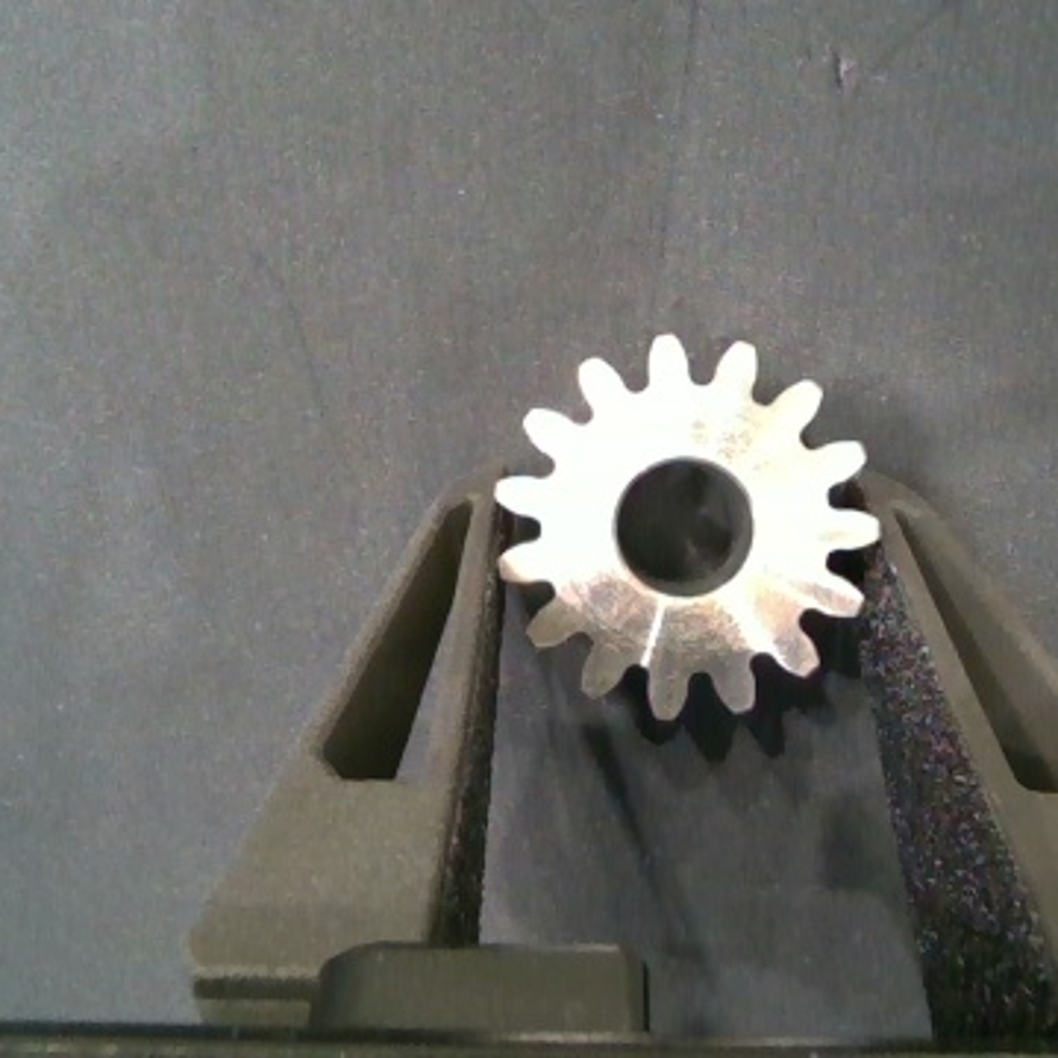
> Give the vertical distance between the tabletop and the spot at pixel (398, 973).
0.072 metres.
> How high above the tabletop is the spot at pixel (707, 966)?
0.000 metres.
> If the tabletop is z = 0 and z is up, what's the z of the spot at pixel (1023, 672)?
0.041 metres.
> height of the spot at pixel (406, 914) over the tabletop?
0.066 metres.
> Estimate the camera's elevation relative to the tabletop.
0.131 metres.
